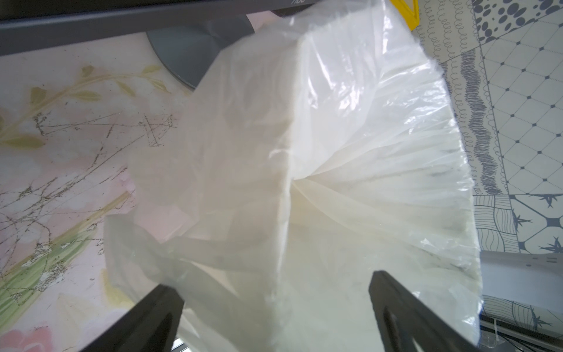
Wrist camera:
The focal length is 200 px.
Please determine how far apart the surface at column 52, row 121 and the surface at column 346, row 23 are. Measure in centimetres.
About 33.8 cm
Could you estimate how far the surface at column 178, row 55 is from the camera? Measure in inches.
About 12.8 in
